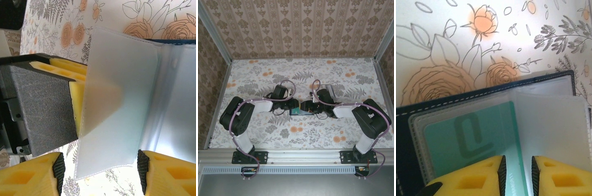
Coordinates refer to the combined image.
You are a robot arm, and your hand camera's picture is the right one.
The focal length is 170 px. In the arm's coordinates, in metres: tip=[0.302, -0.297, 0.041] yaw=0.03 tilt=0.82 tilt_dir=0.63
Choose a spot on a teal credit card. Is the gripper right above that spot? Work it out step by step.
Teal credit card: at (450, 145)
Going straight down, the gripper lands at: (503, 156)
Error right in the picture ~ -0.033 m
Error up in the picture ~ 0.013 m
Picture right, in the arm's axes = (cos(yaw), sin(yaw)) = (cos(0.03), sin(0.03)) = (1.000, 0.030)
Picture up, in the arm's axes = (-sin(yaw), cos(yaw)) = (-0.030, 1.000)
Move = error right * picture right + error up * picture up = -0.033 * (1.000, 0.030) + 0.013 * (-0.030, 1.000) = (-0.033, 0.012) m
Goal = tip + move = (0.302, -0.297) + (-0.033, 0.012) = (0.269, -0.285) m
Distance to move = sqrt((-0.033)**2 + 0.012**2) = 0.035 m
Lined up (within 0.02 m)? 0.035 >= 0.02, so no
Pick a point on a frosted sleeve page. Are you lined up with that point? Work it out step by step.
Frosted sleeve page: at (553, 127)
Going straight down, the gripper lands at: (503, 156)
Error right in the picture ~ 0.009 m
Error up in the picture ~ 0.021 m
Picture right, in the arm's axes = (cos(yaw), sin(yaw)) = (cos(0.03), sin(0.03)) = (1.000, 0.030)
Picture up, in the arm's axes = (-sin(yaw), cos(yaw)) = (-0.030, 1.000)
Move = error right * picture right + error up * picture up = 0.009 * (1.000, 0.030) + 0.021 * (-0.030, 1.000) = (0.008, 0.021) m
Goal = tip + move = (0.302, -0.297) + (0.008, 0.021) = (0.310, -0.276) m
Distance to move = sqrt(0.008**2 + 0.021**2) = 0.022 m
Lined up (within 0.02 m)? 0.022 >= 0.02, so no
